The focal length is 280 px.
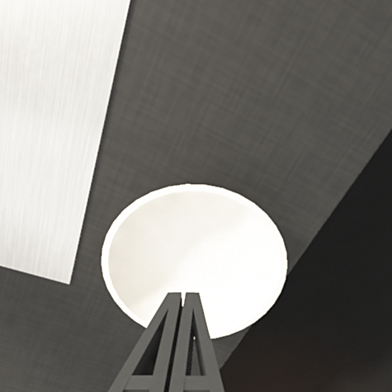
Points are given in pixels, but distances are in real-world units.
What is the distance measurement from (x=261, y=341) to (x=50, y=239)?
0.545 metres

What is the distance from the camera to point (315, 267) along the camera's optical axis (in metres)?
0.505

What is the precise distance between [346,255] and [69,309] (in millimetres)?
419

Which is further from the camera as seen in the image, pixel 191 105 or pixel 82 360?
pixel 82 360

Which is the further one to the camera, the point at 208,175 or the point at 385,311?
the point at 385,311

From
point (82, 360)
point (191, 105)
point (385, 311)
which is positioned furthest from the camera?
point (385, 311)

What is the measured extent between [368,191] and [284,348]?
1.049 feet

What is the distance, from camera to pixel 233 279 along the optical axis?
16.7 cm

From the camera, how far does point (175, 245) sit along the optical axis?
0.538ft

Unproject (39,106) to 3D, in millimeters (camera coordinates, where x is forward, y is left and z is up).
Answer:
(142, 77, 44)

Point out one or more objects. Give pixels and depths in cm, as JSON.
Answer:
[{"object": "bowl", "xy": [196, 256], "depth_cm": 16.6}]

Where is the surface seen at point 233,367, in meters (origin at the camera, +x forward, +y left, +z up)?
(0.644, -0.089, -0.403)

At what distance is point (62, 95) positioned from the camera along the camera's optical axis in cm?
14.0

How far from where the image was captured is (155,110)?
14.1 centimetres

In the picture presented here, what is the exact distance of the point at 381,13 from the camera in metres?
0.118

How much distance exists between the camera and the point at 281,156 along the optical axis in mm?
145

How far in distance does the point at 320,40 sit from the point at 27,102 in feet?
0.472

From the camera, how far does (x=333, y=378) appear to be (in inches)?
14.42
